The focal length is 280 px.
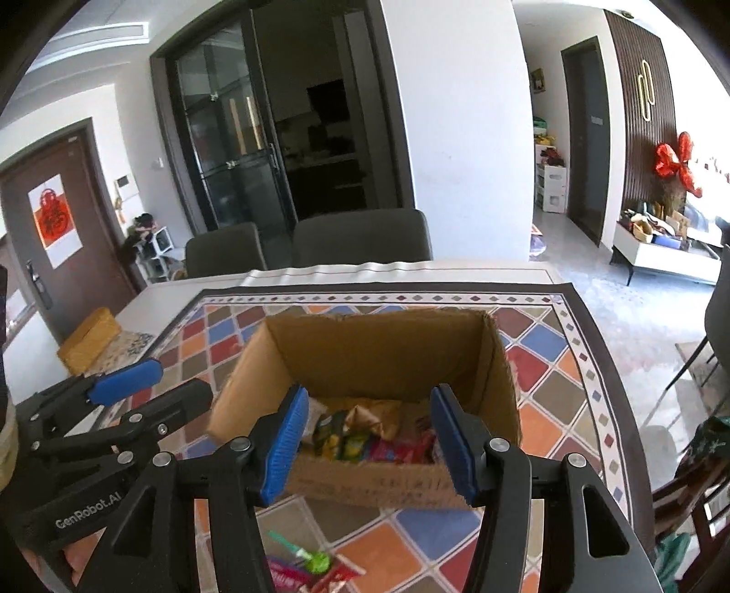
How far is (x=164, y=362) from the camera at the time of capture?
499 millimetres

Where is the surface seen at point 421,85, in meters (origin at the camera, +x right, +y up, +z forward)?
(0.229, 0.991, 0.909)

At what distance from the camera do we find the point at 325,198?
10.703ft

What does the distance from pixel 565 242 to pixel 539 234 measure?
0.69 meters

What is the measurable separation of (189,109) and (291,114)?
2.04m

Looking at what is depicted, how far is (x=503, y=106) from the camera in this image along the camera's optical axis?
879 mm

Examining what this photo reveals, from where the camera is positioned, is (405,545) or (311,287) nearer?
(405,545)

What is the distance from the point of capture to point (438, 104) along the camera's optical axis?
37.43 inches

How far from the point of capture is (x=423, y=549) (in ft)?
0.66

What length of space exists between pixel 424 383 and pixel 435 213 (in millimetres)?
1162

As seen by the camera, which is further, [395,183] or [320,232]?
[395,183]

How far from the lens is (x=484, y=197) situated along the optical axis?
1.18 m

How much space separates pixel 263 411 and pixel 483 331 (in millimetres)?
234

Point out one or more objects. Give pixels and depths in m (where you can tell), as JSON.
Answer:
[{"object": "table", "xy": [548, 365], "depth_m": 0.348}, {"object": "green lollipop", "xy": [315, 561]}]

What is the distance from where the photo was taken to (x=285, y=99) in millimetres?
2693

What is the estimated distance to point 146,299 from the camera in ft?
2.72

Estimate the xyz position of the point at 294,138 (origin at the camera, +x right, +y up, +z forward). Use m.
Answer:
(-0.977, 2.283, 3.062)

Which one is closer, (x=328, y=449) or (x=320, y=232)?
(x=328, y=449)
